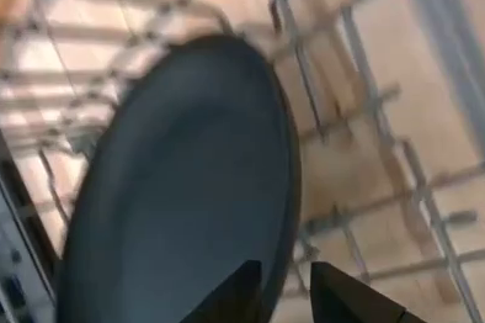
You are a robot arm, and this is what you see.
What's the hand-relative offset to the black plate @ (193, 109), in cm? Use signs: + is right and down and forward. [-4, -4, 10]
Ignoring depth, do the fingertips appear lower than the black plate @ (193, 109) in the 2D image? yes
